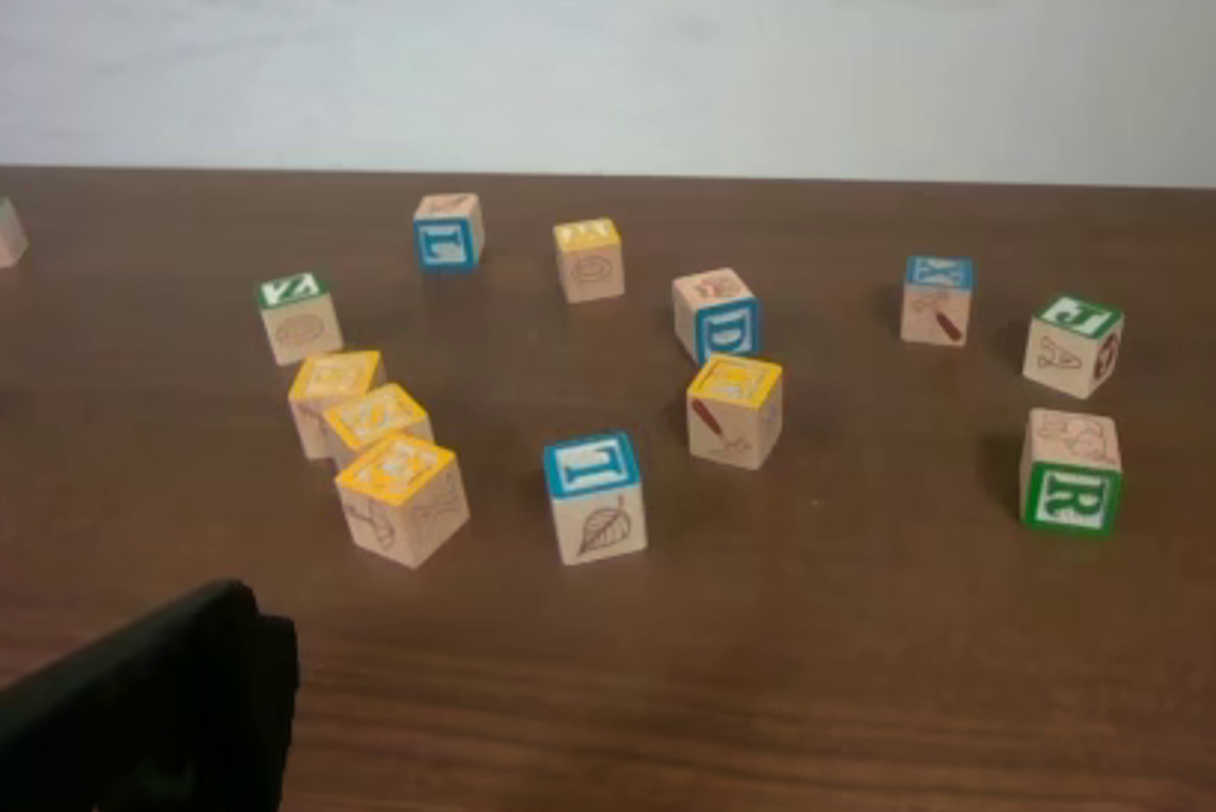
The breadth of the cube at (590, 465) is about 3.1cm.
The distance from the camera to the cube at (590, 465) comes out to 33.4cm.
